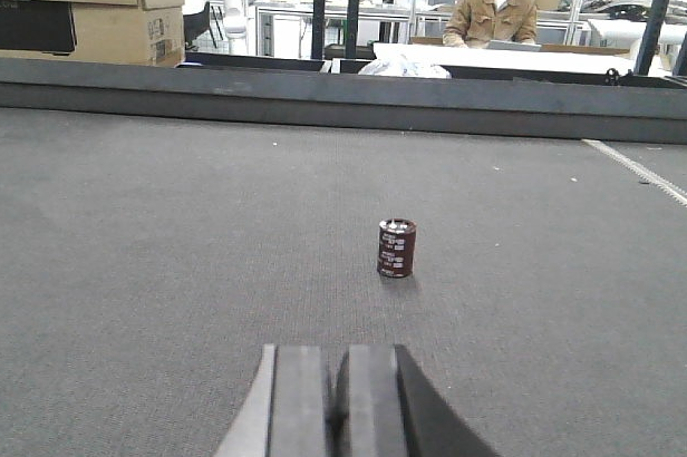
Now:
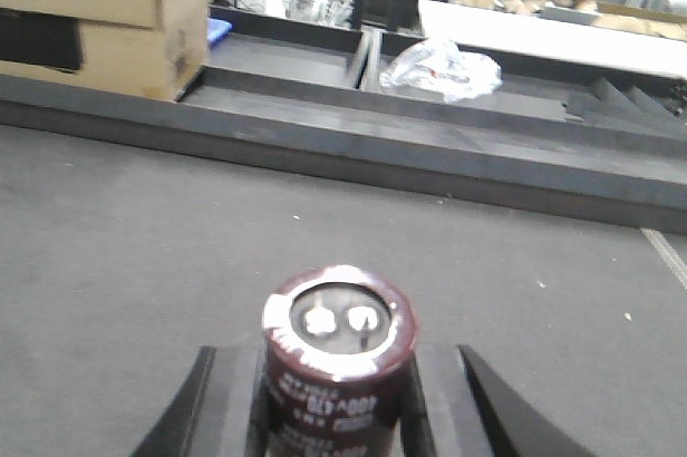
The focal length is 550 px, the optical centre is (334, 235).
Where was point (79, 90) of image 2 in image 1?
[73, 65]
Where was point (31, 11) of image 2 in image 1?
out of view
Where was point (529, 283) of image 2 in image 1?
[485, 168]
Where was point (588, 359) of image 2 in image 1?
[541, 201]
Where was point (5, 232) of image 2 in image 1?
[13, 159]
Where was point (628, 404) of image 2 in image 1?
[578, 220]
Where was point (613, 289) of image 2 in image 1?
[561, 168]
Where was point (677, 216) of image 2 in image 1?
[612, 124]
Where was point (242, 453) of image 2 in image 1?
on the gripper
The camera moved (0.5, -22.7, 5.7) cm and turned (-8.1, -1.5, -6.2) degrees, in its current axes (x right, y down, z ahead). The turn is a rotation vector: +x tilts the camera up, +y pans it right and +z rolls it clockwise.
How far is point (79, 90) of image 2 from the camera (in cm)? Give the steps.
In image 1: (73, 65)
Lens distortion: small
Corrected for the turn = (73, 65) rotated by (8.1, 1.5, 6.2) degrees = (100, -50)
Parallax in y = -50 − 90 = -140 px
Pixels from centre = -50 − 235 = -285 px
Depth = (focal length × move down − pixels from centre × move ahead) ÷ parallax = (550 × (-22.7) − (-285) × 5.7) ÷ (-140) = (-12485 − (-1624.5)) ÷ (-140) = -10860.5 ÷ (-140) = 77.6 cm
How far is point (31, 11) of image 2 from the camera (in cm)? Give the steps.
In image 1: out of view, so can't triangulate
Depth by eye ≈ 70.9 cm
